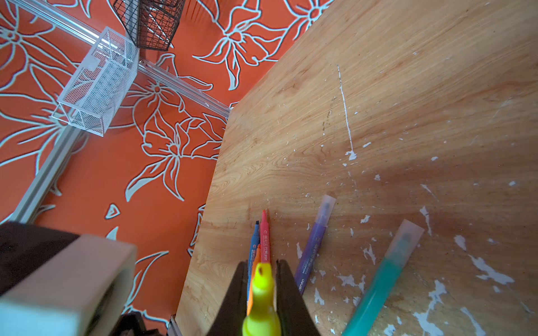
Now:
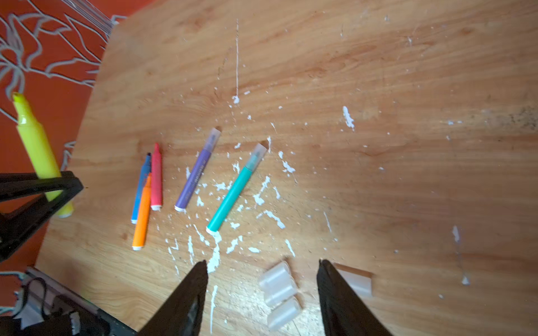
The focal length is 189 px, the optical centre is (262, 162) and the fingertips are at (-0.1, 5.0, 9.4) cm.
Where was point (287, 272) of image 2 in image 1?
out of view
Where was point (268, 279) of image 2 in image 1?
out of view
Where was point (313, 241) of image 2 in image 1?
out of view
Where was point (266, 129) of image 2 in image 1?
[414, 194]
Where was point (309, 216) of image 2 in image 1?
out of view
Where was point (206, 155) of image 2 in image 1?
[320, 230]
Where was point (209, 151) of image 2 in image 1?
[323, 225]
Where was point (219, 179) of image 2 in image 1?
[343, 269]
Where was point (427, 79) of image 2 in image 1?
out of view
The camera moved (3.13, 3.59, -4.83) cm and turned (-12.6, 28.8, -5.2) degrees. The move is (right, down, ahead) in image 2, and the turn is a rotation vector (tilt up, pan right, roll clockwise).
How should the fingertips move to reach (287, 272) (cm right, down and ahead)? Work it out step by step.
In image 1: out of view, so can't triangulate
Depth ≈ 20.1 cm
Right of the camera ≈ 2.7 cm
Down from the camera ≈ 11.0 cm
Offset = (right, down, depth) - fingertips = (2.7, 11.0, 20.1) - (-0.1, 5.0, 9.4) = (2.8, 6.0, 10.7) cm
Is that point where the fingertips would close? no
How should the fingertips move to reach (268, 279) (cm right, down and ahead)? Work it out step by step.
In image 1: out of view, so can't triangulate
Depth ≈ 20.7 cm
Right of the camera ≈ 0.6 cm
Down from the camera ≈ 12.0 cm
Offset = (right, down, depth) - fingertips = (0.6, 12.0, 20.7) - (-0.1, 5.0, 9.4) = (0.7, 7.0, 11.3) cm
Is that point where the fingertips would close? no
